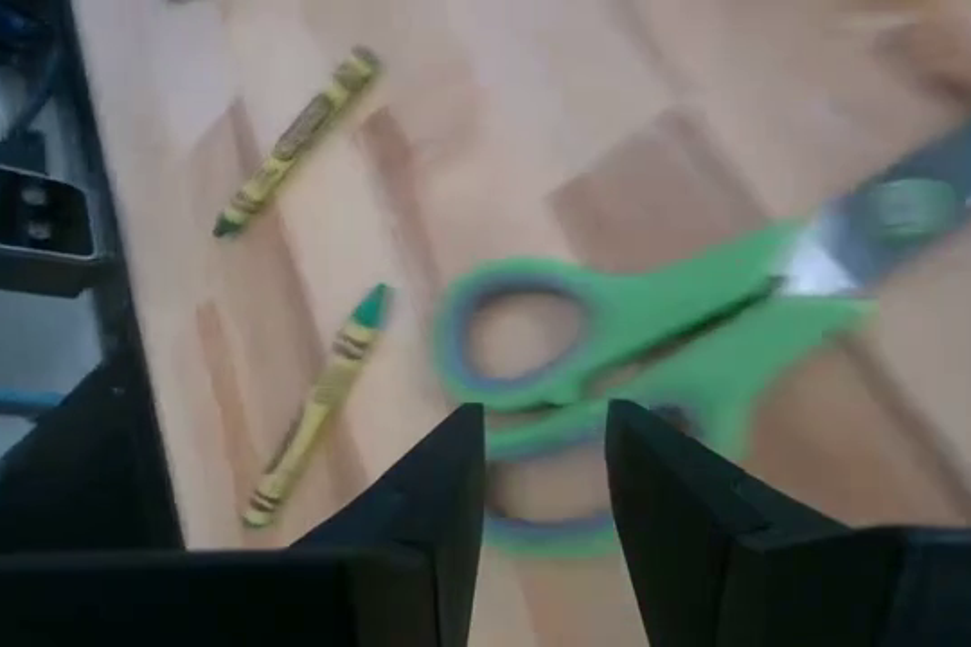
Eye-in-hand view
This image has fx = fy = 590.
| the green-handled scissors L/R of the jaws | Right |
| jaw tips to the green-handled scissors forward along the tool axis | 1.8 cm |
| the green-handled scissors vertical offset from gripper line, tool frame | 2.2 cm up |
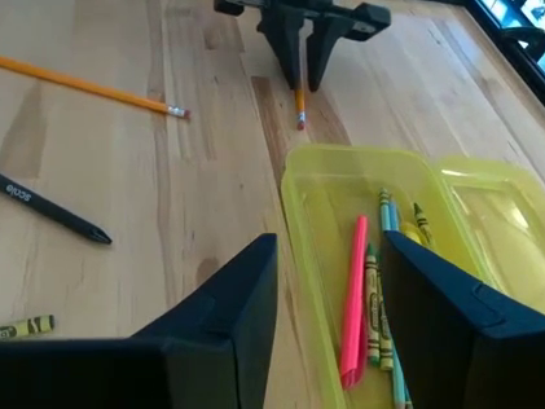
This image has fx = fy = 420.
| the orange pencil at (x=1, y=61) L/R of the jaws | Left |
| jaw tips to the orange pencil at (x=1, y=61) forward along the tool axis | 28.0 cm |
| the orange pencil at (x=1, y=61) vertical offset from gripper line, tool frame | 2.4 cm up |
